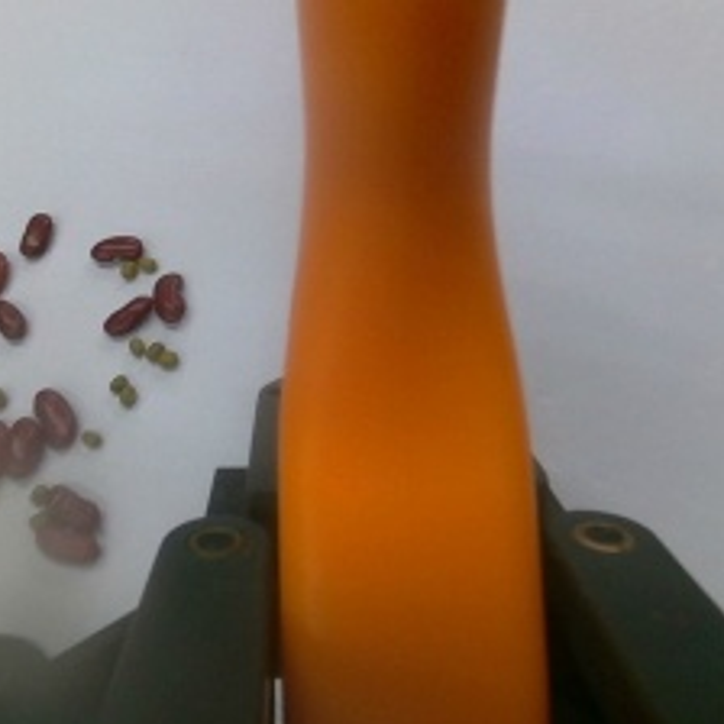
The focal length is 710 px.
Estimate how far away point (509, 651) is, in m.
0.069
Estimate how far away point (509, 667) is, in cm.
6.9
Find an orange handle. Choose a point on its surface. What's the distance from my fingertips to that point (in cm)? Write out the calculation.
Where the fingertips would meet: at (358, 427), depth ≈ 11.2 cm
Orange handle: at (412, 560), depth ≈ 7.2 cm
Forward = object depth - fingertip depth = 7.2 - 11.2 = -4.0 cm
Right of the fingertips ≈ 0.2 cm
Down from the fingertips ≈ 1.1 cm
Straight-line distance = √(forward² + right² + down²) = √((-4.0)² + 0.2² + 1.1²) = 4.2 cm
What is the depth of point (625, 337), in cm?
17.3
